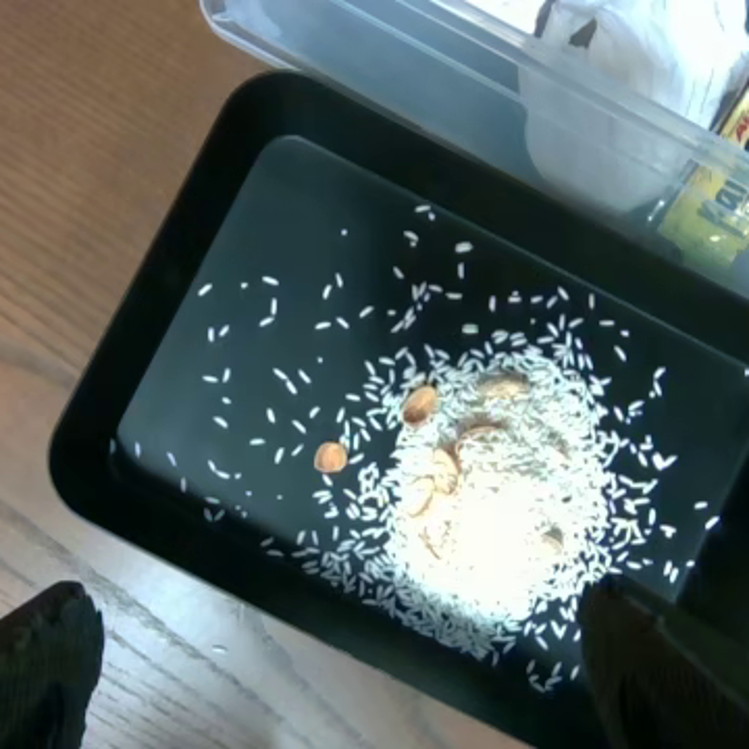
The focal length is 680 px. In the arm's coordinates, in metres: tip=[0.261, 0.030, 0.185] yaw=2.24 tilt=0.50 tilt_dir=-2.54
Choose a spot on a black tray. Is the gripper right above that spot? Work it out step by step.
Black tray: pixel (313, 177)
Where the gripper would land: (315, 476)
Error right in the picture ≈ -0.002 m
Error up in the picture ≈ 0.128 m
Picture right, in the arm's axes = (cos(yaw), sin(yaw)) = (cos(2.24), sin(2.24)) = (-0.620, 0.784)
Picture up, in the arm's axes = (-sin(yaw), cos(yaw)) = (-0.784, -0.620)
Move = error right × picture right + error up × picture up = -0.002 × (-0.620, 0.784) + 0.128 × (-0.784, -0.620) = (-0.099, -0.081) m
Target = tip + move = (0.261, 0.030) + (-0.099, -0.081) = (0.162, -0.051) m
Distance to move = √((-0.099)² + (-0.081)²) = 0.128 m
Lined up (within 0.02 m)? 0.128 ≥ 0.02, so no
